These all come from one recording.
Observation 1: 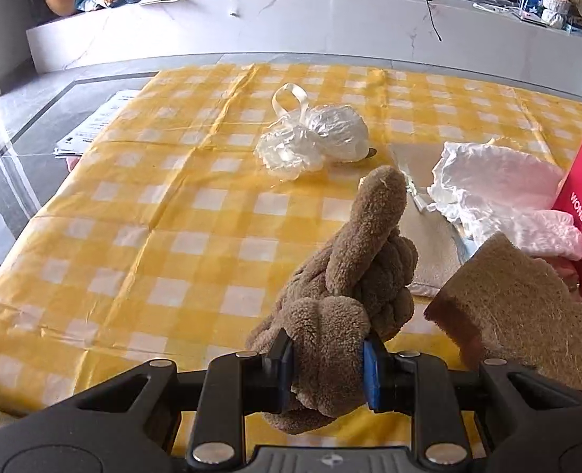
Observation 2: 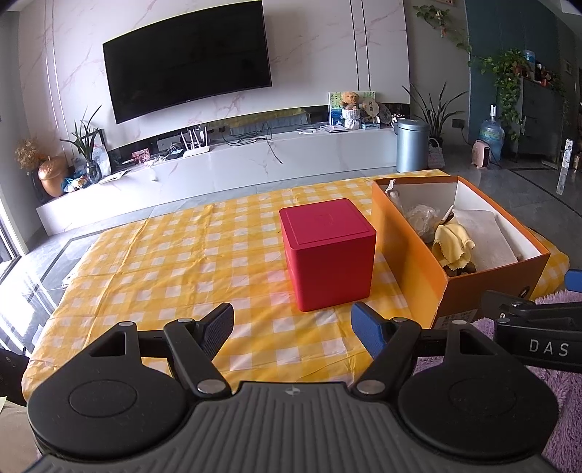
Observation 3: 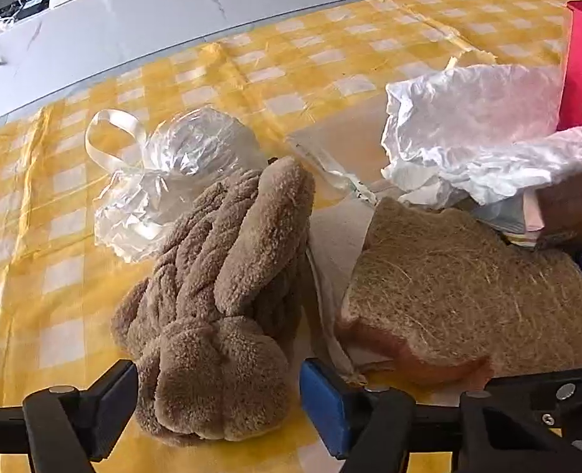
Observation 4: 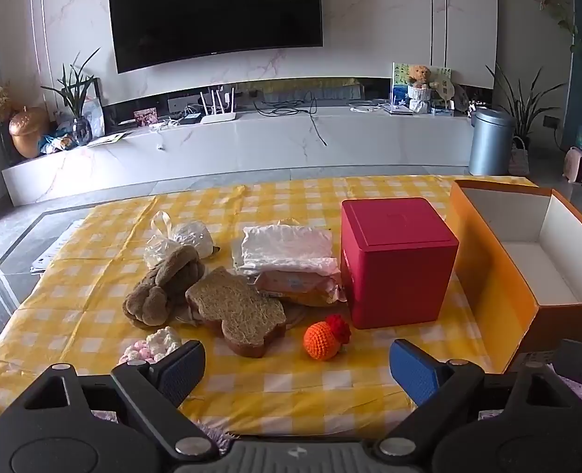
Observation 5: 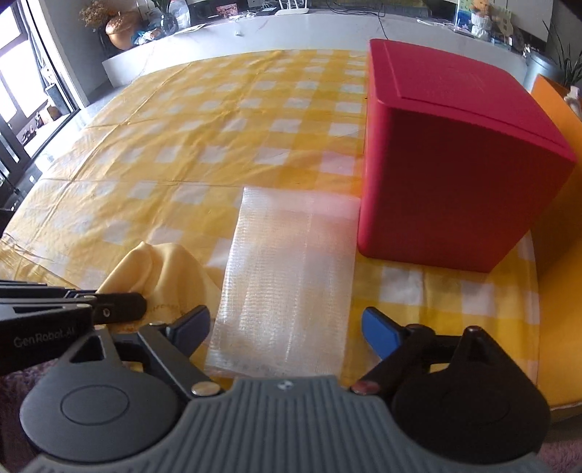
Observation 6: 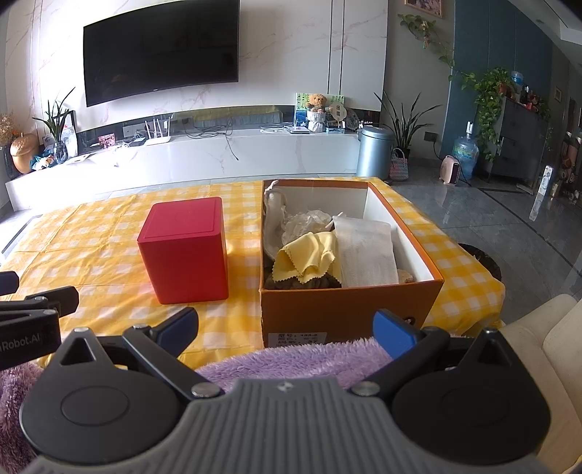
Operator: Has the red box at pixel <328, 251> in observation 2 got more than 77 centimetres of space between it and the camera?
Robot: no
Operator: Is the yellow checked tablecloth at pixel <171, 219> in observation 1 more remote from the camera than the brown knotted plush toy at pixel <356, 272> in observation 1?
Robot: yes
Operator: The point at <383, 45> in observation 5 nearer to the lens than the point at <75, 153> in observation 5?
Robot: yes
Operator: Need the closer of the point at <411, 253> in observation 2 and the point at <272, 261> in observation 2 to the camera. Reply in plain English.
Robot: From the camera's viewpoint, the closer of the point at <411, 253> in observation 2 and the point at <272, 261> in observation 2 is the point at <411, 253> in observation 2.
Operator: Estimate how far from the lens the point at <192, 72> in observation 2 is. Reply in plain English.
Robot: Looking through the camera, the point at <192, 72> in observation 2 is about 153.0 centimetres away.
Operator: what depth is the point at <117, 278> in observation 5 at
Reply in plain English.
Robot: The image puts the point at <117, 278> in observation 5 at a depth of 16.0 centimetres.
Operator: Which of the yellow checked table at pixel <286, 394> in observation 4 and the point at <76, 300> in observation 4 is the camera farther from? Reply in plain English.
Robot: Between the yellow checked table at pixel <286, 394> in observation 4 and the point at <76, 300> in observation 4, the object deeper in the scene is the point at <76, 300> in observation 4.
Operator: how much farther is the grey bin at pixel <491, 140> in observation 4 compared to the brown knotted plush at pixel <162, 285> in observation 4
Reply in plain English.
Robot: The distance from the camera to the grey bin at pixel <491, 140> in observation 4 exceeds that to the brown knotted plush at pixel <162, 285> in observation 4 by 126.3 centimetres.
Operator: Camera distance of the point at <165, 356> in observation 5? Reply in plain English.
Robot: The distance between the lens and the point at <165, 356> in observation 5 is 6.9 centimetres.
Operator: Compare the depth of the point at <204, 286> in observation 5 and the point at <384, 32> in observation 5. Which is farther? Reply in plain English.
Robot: Seen from the camera, of the point at <204, 286> in observation 5 and the point at <384, 32> in observation 5 the further one is the point at <384, 32> in observation 5.
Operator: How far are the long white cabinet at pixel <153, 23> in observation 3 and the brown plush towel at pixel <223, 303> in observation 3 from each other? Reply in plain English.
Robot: The long white cabinet at pixel <153, 23> in observation 3 and the brown plush towel at pixel <223, 303> in observation 3 sit about 158.0 centimetres from each other.
